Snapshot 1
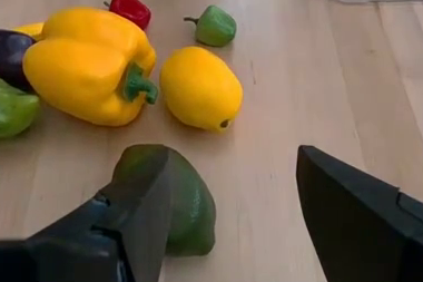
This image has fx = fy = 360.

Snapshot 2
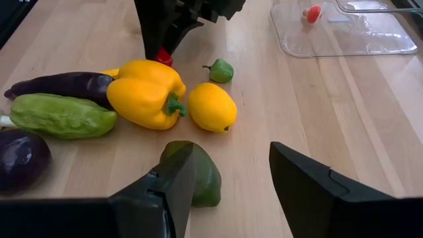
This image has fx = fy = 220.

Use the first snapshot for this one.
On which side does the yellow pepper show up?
left
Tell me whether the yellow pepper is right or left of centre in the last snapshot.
left
